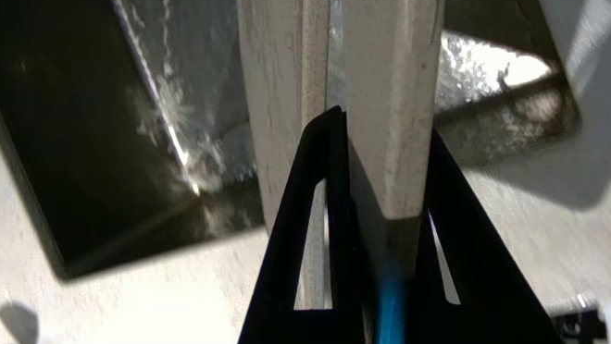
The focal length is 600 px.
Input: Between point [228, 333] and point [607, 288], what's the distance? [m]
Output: My estimate is 0.316 m.
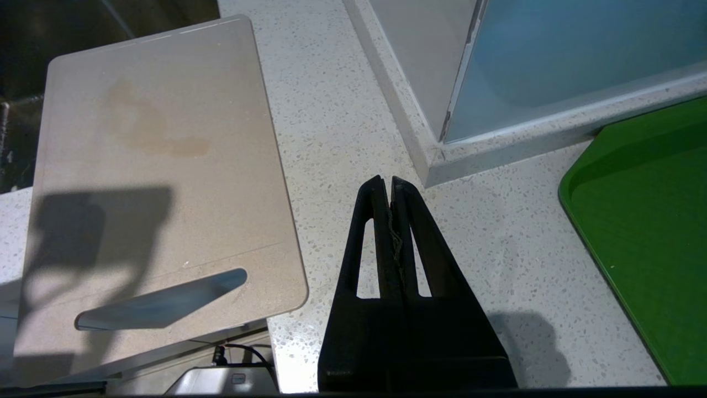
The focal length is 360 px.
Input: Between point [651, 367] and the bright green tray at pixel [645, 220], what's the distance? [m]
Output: My estimate is 0.134 m.
